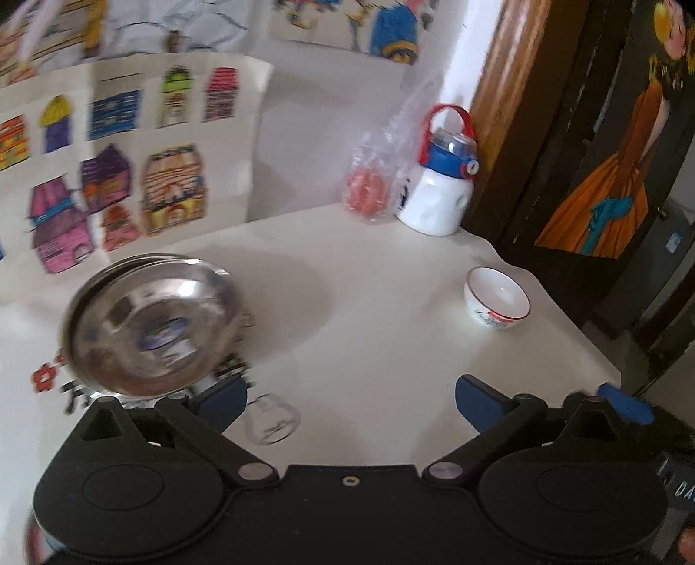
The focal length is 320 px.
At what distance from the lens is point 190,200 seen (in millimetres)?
336

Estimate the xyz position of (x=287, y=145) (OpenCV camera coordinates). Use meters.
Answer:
(-0.082, -0.199, 0.383)

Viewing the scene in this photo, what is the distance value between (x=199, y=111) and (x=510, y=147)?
19.12 inches

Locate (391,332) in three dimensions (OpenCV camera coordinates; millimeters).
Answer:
(41, 33, 329)

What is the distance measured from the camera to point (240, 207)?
0.39m

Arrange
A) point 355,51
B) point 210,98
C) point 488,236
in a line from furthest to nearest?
point 488,236 → point 355,51 → point 210,98

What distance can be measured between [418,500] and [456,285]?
1.255 feet

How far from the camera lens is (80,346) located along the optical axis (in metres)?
0.20

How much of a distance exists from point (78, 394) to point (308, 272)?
0.28 meters

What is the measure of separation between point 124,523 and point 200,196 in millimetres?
373

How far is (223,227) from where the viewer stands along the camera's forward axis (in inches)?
15.40

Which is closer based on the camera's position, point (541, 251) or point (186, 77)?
point (186, 77)

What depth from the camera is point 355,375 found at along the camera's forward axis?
0.28 metres

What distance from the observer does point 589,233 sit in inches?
31.17

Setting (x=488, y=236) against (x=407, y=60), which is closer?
(x=407, y=60)

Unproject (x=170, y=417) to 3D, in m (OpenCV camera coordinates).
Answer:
(-0.049, 0.032, 0.075)

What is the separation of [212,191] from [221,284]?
14.5 cm

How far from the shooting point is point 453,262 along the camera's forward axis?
17.54 inches

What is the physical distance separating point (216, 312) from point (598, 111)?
0.85 metres

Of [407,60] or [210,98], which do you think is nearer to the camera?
[210,98]

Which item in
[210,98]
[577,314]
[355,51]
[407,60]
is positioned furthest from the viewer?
[577,314]

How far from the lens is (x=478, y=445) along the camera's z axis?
6.5 centimetres

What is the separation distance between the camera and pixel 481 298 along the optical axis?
1.236 feet
